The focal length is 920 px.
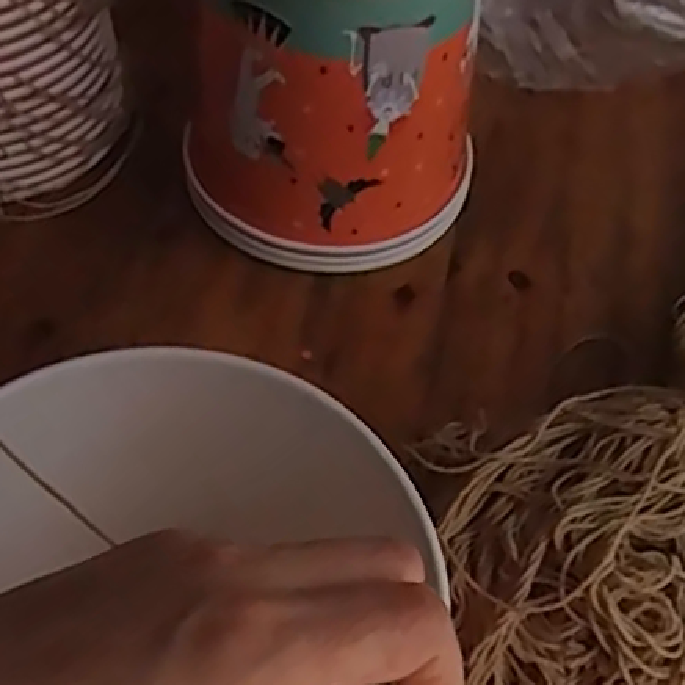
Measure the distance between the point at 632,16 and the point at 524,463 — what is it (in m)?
0.31

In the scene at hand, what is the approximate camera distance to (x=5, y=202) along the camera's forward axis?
526 mm

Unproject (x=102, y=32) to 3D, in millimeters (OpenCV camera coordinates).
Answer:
(-129, -165, 520)

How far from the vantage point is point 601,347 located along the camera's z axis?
0.48m

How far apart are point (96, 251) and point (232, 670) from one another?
37.1cm

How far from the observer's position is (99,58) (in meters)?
0.52

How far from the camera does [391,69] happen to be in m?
0.43

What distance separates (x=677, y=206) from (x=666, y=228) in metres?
0.02

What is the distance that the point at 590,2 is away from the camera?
24.02 inches

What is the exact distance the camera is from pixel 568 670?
0.33 m

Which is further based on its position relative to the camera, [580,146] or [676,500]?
[580,146]

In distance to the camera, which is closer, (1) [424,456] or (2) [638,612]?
(2) [638,612]

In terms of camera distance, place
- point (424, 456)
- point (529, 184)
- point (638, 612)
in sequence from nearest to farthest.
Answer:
point (638, 612) < point (424, 456) < point (529, 184)

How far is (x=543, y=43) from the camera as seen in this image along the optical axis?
61.4cm

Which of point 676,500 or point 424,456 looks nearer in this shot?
point 676,500

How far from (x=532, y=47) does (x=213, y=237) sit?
244 millimetres

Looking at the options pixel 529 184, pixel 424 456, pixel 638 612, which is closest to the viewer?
pixel 638 612

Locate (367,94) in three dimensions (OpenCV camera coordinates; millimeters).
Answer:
(11, -111, 436)

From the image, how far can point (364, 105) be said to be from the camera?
0.44 metres

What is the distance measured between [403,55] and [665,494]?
223 millimetres

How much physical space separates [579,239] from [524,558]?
0.25 metres

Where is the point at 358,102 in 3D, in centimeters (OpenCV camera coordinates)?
(0.7, -10.8, 43.8)

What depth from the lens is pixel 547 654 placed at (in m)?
0.34
